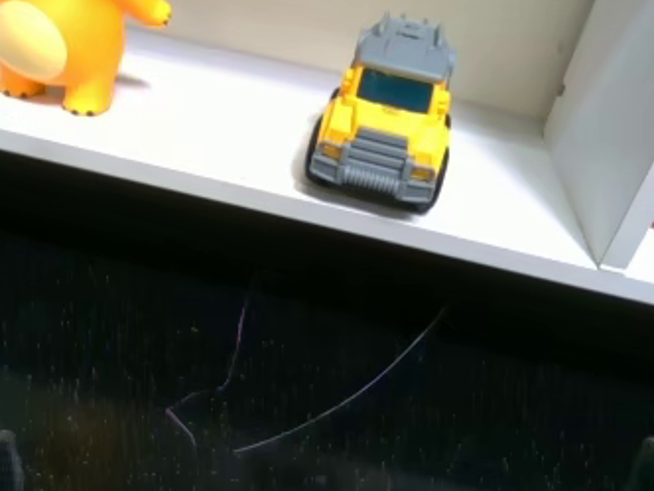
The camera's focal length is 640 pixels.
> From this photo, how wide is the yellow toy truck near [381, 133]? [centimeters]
5.2 cm, roughly.
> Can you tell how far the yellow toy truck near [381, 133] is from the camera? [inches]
10.7 in, roughly.
